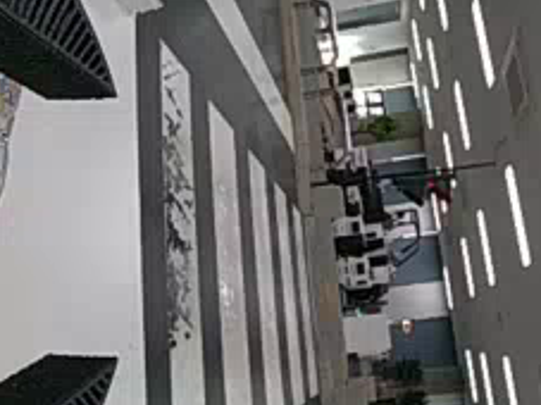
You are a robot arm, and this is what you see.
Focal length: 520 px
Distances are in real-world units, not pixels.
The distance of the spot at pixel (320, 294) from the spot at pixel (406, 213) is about 592.4 cm.
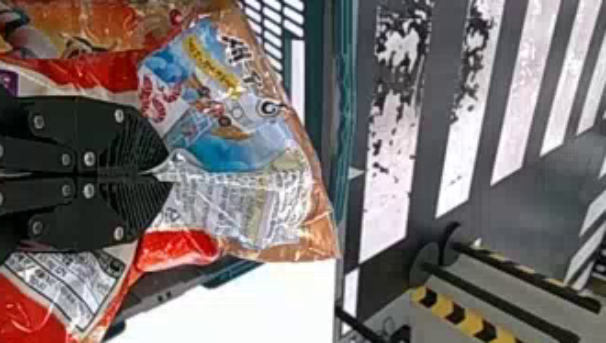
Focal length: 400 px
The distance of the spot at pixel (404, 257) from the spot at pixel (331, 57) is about 229.8 cm.
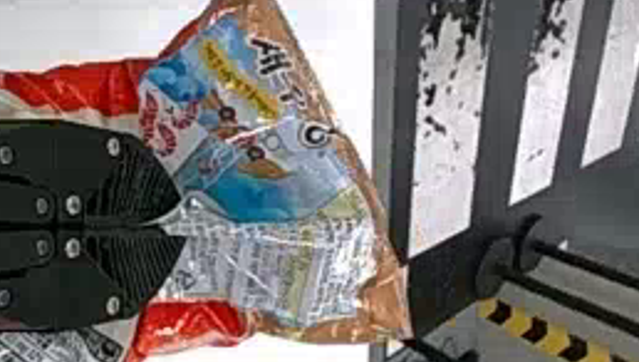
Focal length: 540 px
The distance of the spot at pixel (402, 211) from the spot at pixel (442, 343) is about 86.7 cm.
